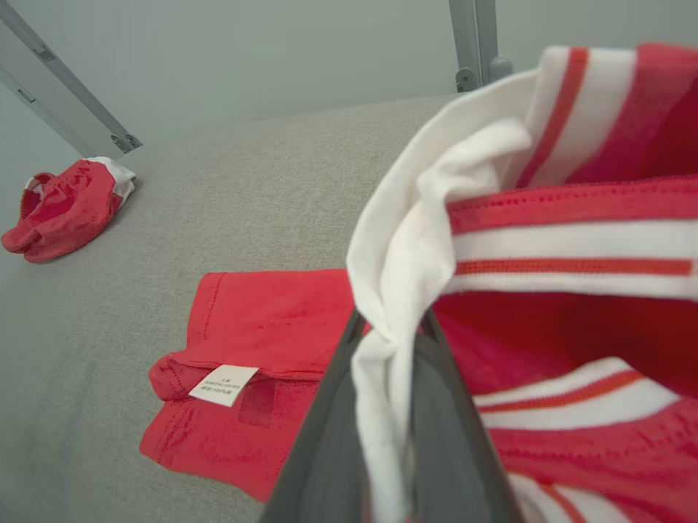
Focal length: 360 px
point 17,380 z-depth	378 mm.
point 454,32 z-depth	612 mm.
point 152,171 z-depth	528 mm.
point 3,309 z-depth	472 mm.
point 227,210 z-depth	386 mm.
